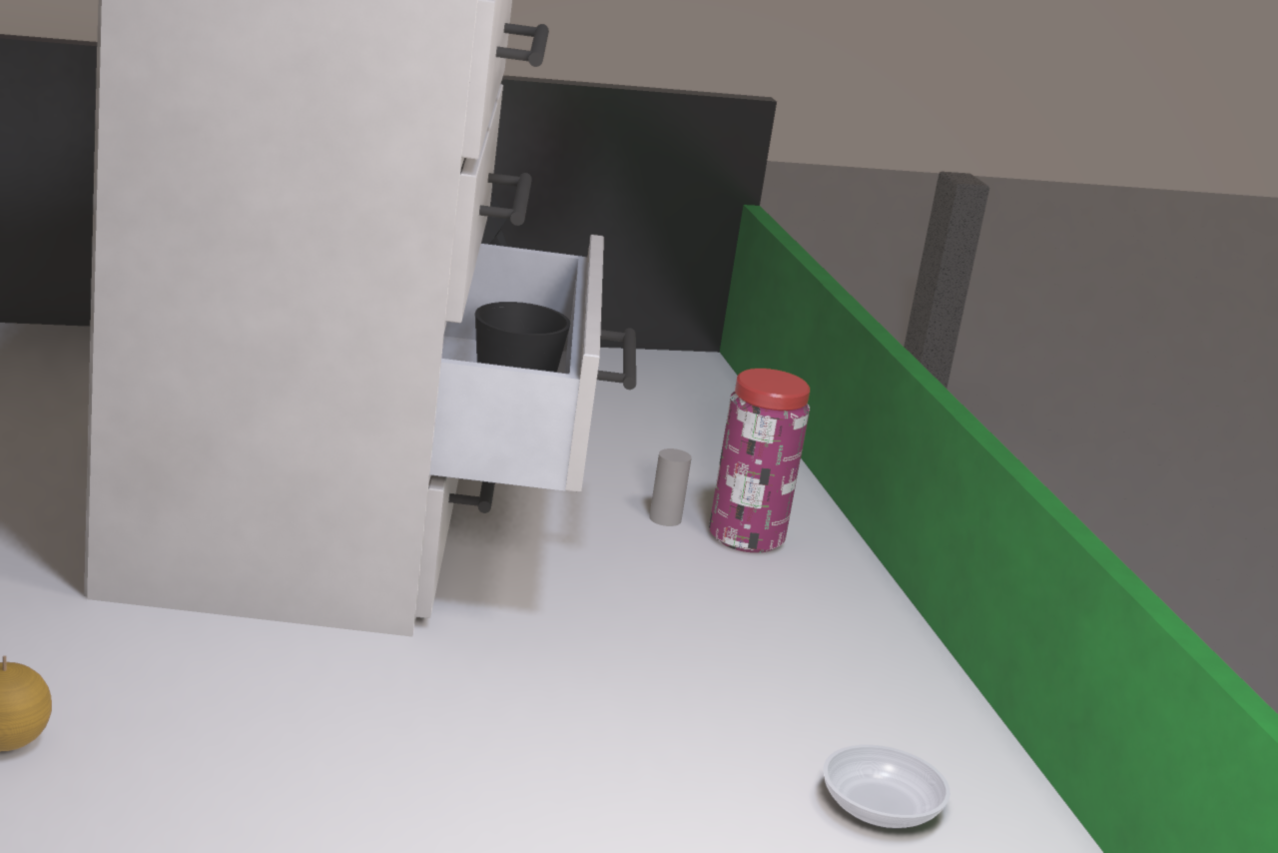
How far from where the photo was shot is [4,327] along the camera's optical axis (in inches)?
75.02

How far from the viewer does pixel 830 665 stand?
58.21 inches

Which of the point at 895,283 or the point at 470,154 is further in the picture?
the point at 895,283

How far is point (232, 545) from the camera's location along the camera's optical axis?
1400 millimetres

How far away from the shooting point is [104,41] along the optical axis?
125.3cm

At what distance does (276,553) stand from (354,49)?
0.39 metres

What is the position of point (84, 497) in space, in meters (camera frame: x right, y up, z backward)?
(-0.474, -0.061, -1.573)

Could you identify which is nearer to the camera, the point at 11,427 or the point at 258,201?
the point at 258,201

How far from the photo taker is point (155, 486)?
4.529ft

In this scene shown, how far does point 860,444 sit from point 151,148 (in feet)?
2.40

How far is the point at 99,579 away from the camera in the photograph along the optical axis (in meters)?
1.41

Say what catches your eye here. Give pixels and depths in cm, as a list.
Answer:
- jar [760,460]: 161.1 cm

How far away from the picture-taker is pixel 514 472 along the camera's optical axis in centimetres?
139.5

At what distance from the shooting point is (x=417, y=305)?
1.33 m

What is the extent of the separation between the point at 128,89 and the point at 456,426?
335mm

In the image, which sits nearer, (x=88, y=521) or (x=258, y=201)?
(x=258, y=201)

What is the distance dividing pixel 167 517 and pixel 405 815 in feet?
1.07

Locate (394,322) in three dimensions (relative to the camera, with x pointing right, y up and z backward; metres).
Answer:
(-0.177, 0.075, -1.332)
